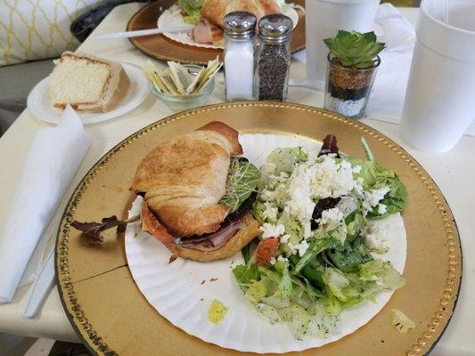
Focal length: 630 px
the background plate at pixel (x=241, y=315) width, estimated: 0.22 m
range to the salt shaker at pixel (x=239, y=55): 0.68 m
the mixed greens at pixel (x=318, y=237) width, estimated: 0.13 m
